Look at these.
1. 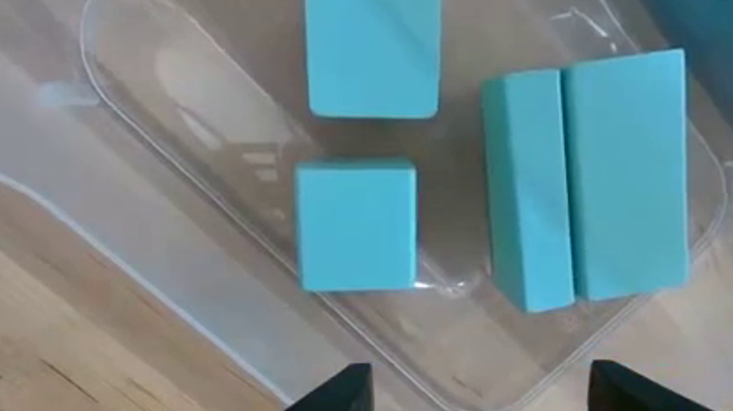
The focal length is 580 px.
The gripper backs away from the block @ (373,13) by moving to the right.
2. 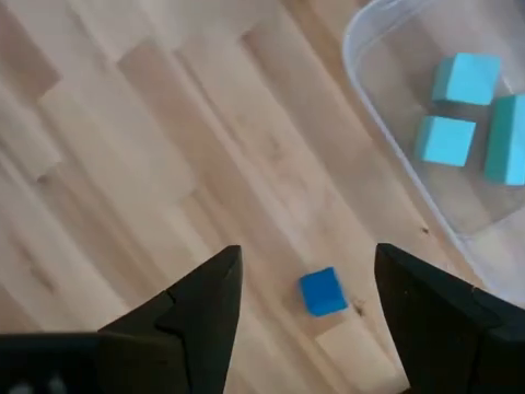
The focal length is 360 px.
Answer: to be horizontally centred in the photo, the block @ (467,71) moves left.
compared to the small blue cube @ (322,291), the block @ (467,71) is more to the right in this shot.
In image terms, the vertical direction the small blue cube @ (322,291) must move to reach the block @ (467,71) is up.
